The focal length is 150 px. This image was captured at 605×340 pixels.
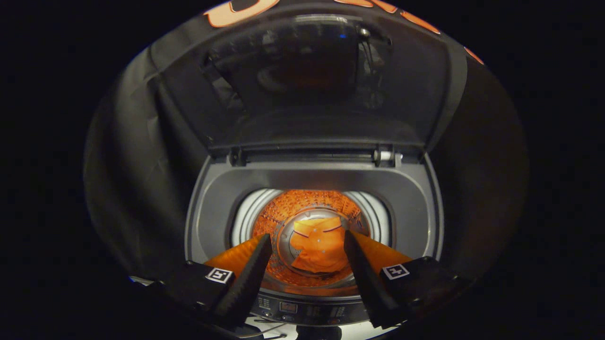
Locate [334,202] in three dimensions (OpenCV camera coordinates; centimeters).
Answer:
(4.6, 5.0, 25.4)

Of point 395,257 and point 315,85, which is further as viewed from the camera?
point 315,85

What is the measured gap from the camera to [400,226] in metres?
0.186

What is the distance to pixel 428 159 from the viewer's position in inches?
6.73

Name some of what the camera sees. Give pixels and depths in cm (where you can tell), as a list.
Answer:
- orange garment (319, 248)
- drum (284, 208)
- top-loading washing machine (222, 198): 23.1 cm

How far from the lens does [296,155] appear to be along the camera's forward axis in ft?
0.696

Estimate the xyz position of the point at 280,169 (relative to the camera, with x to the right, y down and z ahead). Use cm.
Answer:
(-3.6, -1.1, 21.0)

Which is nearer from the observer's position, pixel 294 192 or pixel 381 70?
pixel 381 70

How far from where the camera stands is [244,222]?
0.821 ft

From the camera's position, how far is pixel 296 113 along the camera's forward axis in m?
0.165

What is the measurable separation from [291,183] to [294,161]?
0.160 feet

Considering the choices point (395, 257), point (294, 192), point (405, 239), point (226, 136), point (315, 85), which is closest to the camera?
point (395, 257)

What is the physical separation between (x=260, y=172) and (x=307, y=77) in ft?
0.528

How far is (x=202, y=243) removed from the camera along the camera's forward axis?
16.0 centimetres

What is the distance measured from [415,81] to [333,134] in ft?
0.426

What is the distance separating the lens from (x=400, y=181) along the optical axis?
18.3 cm

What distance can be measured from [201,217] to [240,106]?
0.184 meters

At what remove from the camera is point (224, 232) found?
219mm
